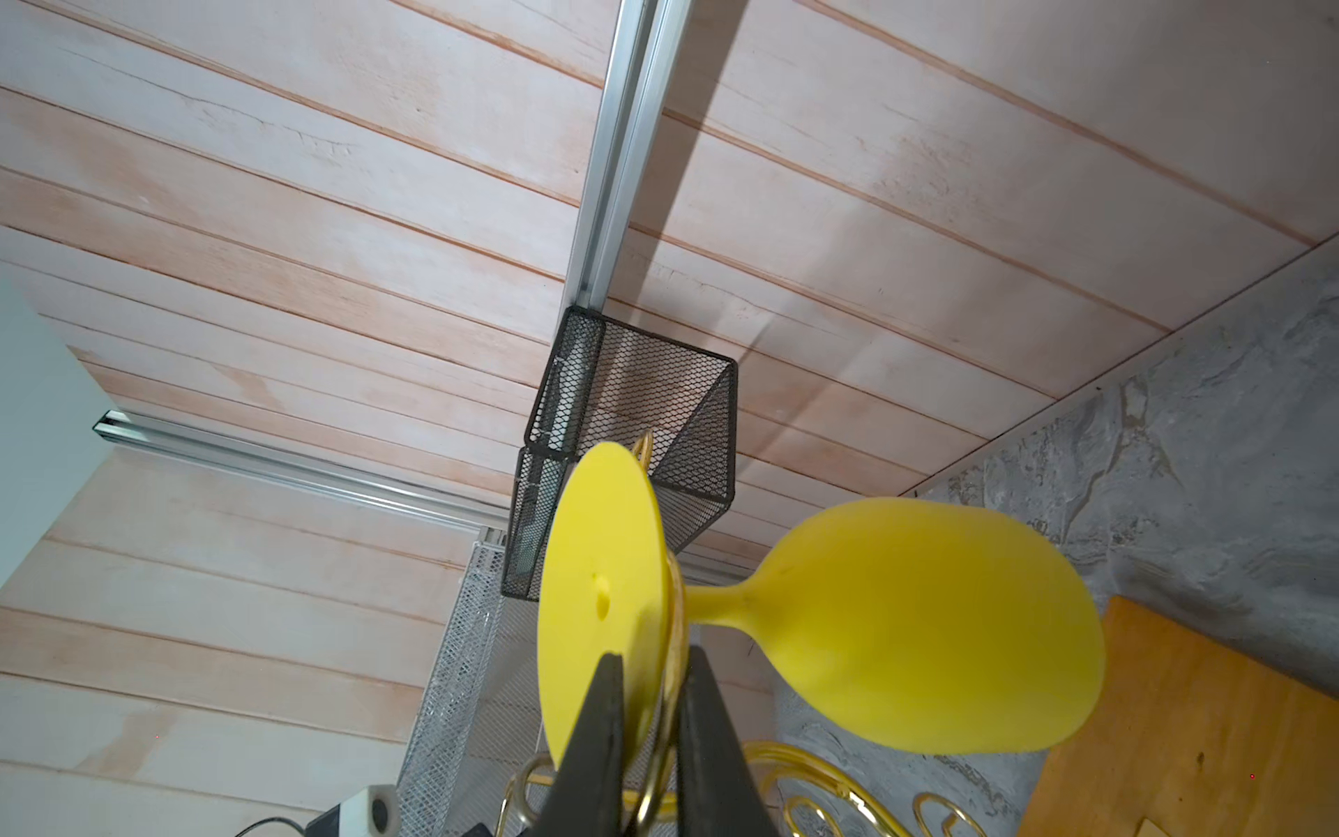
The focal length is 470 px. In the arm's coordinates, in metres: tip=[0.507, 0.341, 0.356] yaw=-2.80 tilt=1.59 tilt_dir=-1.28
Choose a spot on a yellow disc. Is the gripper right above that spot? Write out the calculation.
Yellow disc: pixel (607, 562)
Where the gripper would land: (975, 758)
Error right in the image ~ 0.012 m, after correcting for the viewing angle (in raw pixels, the point is left of the landing spot)
Error up in the image ~ 0.016 m
Image right, in the arm's axes = (cos(yaw), sin(yaw)) = (cos(-2.80), sin(-2.80)) = (-0.942, -0.335)
Image up, in the arm's axes = (-sin(yaw), cos(yaw)) = (0.335, -0.942)
Move = error right * image right + error up * image up = 0.012 * (-0.942, -0.335) + 0.016 * (0.335, -0.942) = (-0.006, -0.019) m
Target = tip + move = (0.507, 0.341) + (-0.006, -0.019) = (0.501, 0.322) m
Distance to move = sqrt((-0.006)**2 + (-0.019)**2) = 0.01992 m
Lined up (within 0.02 m)? 0.01992 < 0.02, so yes
